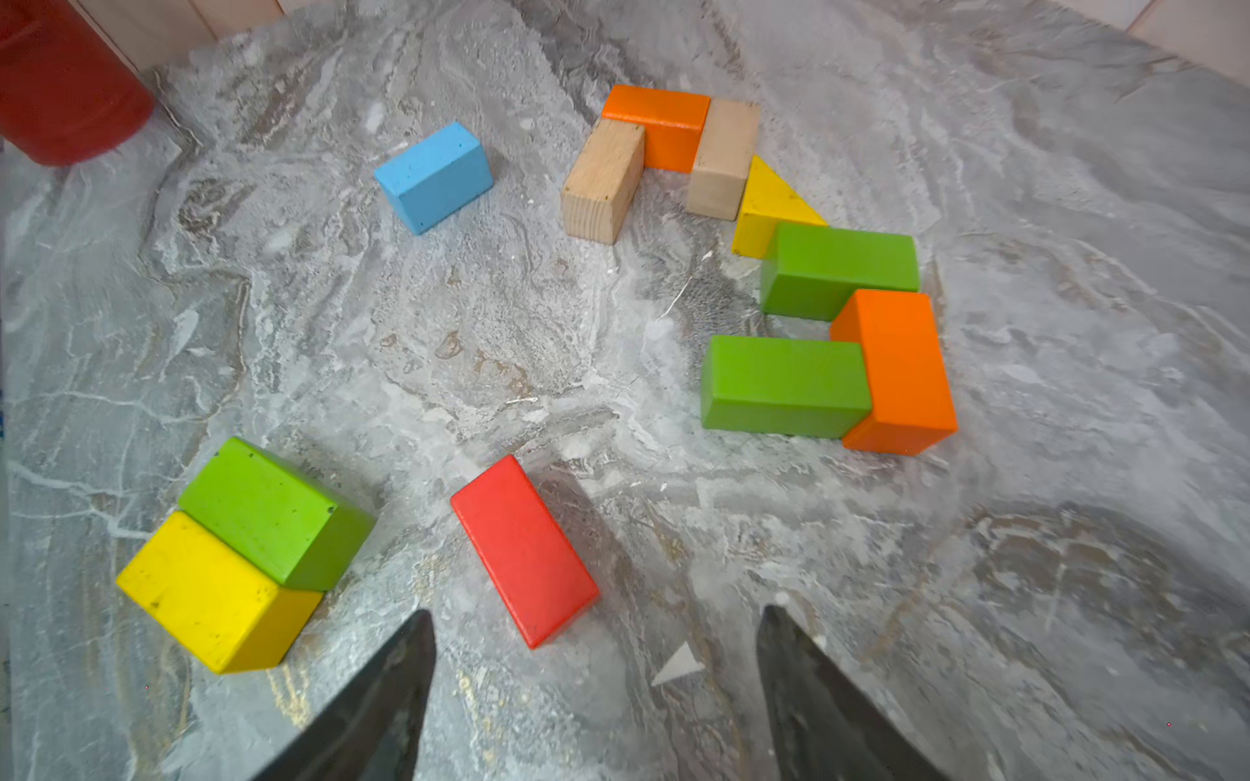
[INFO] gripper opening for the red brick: 0.028 m
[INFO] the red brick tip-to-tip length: 0.058 m
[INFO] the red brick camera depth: 0.153 m
